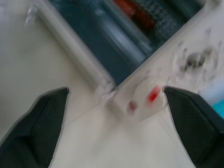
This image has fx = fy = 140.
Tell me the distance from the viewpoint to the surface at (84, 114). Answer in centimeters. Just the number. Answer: 22.5
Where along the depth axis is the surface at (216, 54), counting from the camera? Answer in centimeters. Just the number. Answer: 14.2
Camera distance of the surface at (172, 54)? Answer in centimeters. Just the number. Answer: 15.8
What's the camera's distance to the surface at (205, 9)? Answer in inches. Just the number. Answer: 5.1
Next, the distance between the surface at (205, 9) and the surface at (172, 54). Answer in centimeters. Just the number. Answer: 5.0
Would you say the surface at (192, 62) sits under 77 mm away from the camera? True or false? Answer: false
